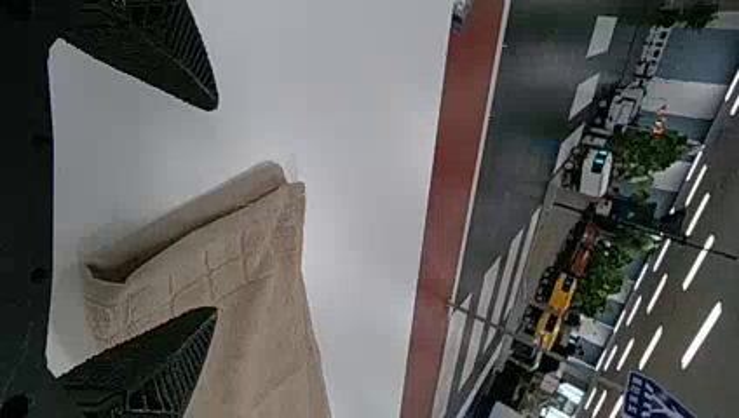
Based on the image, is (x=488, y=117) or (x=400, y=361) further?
(x=488, y=117)

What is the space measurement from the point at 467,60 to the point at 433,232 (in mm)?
1227

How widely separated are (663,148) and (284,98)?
986.1cm

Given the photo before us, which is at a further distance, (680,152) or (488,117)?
(680,152)

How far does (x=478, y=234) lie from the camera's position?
3.886m

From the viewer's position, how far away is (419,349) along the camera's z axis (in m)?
3.514

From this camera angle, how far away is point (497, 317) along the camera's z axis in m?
6.491

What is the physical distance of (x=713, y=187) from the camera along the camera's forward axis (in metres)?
8.542

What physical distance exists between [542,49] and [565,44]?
3.130 feet

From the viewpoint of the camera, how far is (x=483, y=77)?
271.4 cm

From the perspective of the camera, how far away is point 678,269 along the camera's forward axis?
864.3cm

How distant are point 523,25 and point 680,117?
535.43 inches

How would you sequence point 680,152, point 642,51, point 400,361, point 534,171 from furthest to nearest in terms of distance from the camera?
point 642,51 → point 680,152 → point 534,171 → point 400,361

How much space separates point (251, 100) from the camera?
0.905ft

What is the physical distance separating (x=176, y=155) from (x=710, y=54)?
54.793 ft

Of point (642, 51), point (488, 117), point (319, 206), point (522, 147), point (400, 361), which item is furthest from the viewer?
point (642, 51)

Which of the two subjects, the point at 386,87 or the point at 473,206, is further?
the point at 473,206

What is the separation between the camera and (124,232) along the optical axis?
0.236 m

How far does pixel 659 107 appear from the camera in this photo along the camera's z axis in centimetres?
1306.0

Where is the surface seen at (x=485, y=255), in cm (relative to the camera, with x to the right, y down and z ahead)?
(135.9, 56.1, 443.4)

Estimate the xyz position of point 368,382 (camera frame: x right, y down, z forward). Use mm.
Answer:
(-2, 286, 615)

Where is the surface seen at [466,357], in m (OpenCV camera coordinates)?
(1.392, 2.174, 5.426)

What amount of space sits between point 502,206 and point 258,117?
173.66 inches
